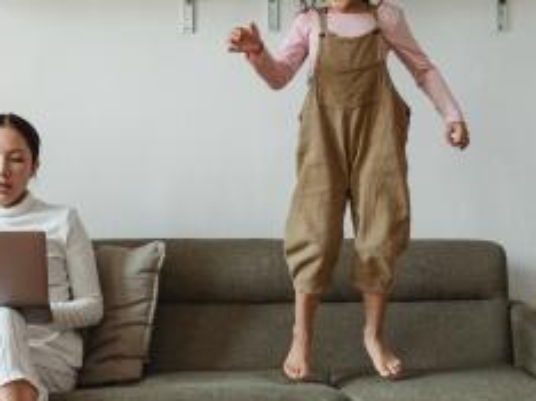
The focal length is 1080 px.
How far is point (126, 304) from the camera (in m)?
2.96
